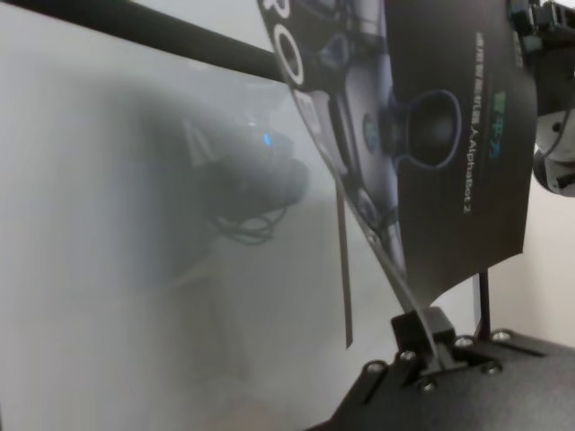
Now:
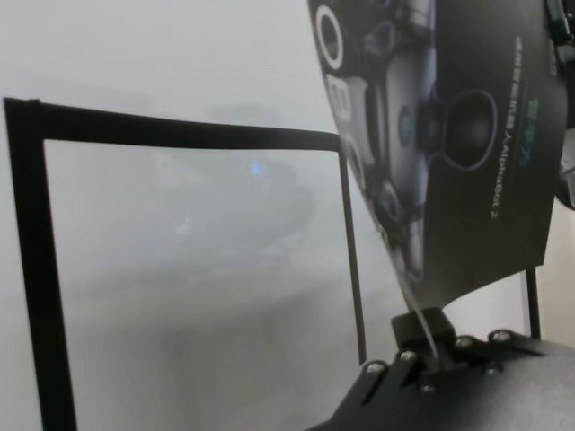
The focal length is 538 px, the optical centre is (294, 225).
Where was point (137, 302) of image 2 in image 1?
[90, 265]
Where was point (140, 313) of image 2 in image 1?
[95, 282]
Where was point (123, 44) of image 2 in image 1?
out of view
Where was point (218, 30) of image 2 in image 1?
out of view
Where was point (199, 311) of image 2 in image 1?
[175, 282]
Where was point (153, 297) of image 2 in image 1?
[113, 260]
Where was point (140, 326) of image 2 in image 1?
[95, 300]
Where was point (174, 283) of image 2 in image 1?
[143, 241]
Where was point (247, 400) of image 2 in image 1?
[230, 401]
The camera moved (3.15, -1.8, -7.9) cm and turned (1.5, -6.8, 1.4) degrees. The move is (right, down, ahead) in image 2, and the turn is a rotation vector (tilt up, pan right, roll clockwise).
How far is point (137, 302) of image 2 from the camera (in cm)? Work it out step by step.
Same point in image 1: (90, 265)
Lens distortion: small
Without the rotation = (90, 265) rotated by (-1.5, 6.8, -1.4) degrees = (161, 282)
Shift in x = 161 - 137 = 24 px
Pixels from centre = 161 - 294 = -133 px
Depth = (focal length * move right - pixels from centre * move ahead) / shift = (538 * 3.15 - (-133) * (-7.9)) / 24 = (1694.7 - 1050.7) / 24 = 644 / 24 = 26.8 cm
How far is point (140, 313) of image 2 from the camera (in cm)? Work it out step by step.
Same point in image 1: (95, 282)
Lens distortion: small
Without the rotation = (95, 282) rotated by (-1.5, 6.8, -1.4) degrees = (166, 298)
Shift in x = 166 - 140 = 26 px
Pixels from centre = 166 - 294 = -128 px
Depth = (focal length * move right - pixels from centre * move ahead) / shift = (538 * 3.15 - (-128) * (-7.9)) / 26 = (1694.7 - 1011.2) / 26 = 683.5 / 26 = 26.3 cm
